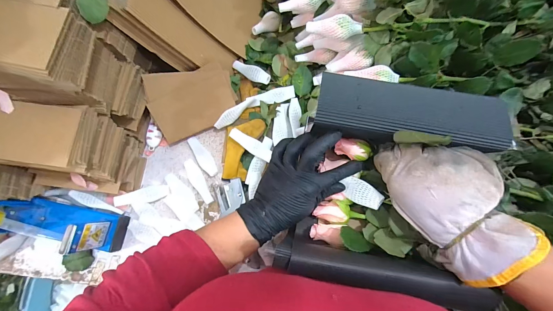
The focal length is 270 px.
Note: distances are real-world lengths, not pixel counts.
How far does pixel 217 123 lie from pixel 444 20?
0.39m

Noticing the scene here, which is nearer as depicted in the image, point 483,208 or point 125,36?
point 483,208

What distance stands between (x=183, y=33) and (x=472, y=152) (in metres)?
0.43

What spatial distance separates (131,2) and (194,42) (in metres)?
0.11

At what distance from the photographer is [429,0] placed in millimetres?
377

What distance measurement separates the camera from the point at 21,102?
0.37m

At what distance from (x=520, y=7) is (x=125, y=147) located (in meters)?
0.60

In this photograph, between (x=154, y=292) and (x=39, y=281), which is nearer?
(x=154, y=292)

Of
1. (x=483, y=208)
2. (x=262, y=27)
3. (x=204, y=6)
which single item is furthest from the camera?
(x=262, y=27)

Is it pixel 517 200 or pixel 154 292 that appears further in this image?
pixel 517 200

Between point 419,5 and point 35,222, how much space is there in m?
0.70

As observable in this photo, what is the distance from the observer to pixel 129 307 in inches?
9.68

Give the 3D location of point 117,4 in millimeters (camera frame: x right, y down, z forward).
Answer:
(-205, -194, 346)

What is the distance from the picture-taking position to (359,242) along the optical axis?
1.059 feet

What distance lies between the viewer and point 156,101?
453 mm

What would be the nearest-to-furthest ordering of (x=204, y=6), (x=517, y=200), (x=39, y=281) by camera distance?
(x=517, y=200)
(x=204, y=6)
(x=39, y=281)

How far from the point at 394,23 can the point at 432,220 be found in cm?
28.2

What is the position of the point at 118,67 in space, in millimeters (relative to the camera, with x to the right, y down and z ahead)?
(-239, -133, 407)

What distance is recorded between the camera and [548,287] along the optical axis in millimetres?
234

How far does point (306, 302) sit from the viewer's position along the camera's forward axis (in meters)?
0.20

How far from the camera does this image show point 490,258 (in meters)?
0.24

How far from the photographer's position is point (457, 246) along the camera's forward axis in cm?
27.0

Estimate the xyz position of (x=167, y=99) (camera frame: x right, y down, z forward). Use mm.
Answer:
(-184, -95, 454)
